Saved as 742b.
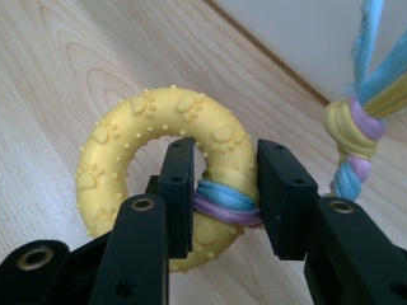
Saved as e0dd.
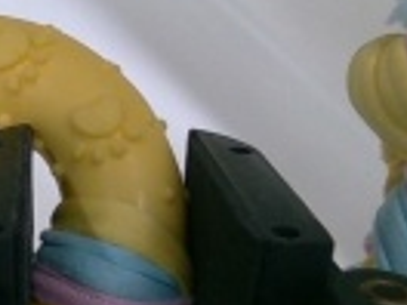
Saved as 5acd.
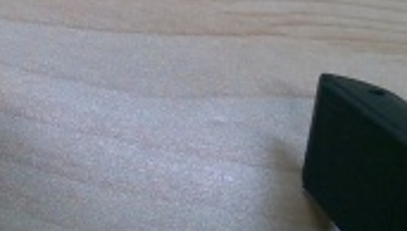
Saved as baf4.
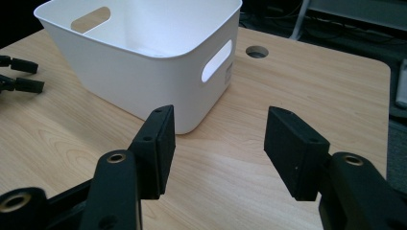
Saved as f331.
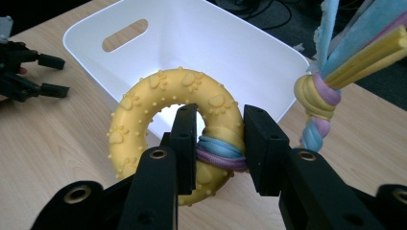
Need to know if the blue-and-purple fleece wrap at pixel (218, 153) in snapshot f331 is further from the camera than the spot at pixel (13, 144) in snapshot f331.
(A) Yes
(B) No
(B) No
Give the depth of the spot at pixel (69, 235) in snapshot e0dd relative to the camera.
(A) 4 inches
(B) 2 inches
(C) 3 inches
(A) 4 inches
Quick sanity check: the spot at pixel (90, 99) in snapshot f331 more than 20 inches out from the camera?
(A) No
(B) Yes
(A) No
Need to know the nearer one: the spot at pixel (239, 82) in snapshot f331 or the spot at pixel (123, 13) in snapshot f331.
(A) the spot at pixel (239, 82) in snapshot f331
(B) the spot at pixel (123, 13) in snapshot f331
(B) the spot at pixel (123, 13) in snapshot f331
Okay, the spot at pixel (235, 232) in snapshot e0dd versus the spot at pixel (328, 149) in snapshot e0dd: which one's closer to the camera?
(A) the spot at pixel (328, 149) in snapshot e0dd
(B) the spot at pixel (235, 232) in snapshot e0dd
(B) the spot at pixel (235, 232) in snapshot e0dd
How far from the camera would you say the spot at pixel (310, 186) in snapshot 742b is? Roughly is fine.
3 inches
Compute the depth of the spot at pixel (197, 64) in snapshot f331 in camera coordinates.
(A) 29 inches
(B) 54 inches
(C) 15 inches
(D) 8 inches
(C) 15 inches
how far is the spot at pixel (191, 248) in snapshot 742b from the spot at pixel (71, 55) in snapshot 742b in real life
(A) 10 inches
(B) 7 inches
(B) 7 inches
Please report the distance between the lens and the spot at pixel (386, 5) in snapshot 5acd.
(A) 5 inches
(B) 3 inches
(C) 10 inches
(A) 5 inches
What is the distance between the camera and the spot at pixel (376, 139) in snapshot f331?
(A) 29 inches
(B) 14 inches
(B) 14 inches
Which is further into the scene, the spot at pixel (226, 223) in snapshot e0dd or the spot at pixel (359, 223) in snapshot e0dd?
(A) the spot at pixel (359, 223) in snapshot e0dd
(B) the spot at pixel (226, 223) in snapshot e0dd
(A) the spot at pixel (359, 223) in snapshot e0dd
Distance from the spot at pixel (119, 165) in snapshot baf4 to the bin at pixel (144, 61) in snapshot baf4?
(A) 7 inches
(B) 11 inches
(A) 7 inches
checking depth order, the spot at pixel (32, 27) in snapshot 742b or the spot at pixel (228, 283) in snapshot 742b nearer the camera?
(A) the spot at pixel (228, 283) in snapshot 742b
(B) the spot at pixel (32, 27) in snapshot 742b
(A) the spot at pixel (228, 283) in snapshot 742b
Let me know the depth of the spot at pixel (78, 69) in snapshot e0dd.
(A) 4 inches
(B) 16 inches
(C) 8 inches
(A) 4 inches
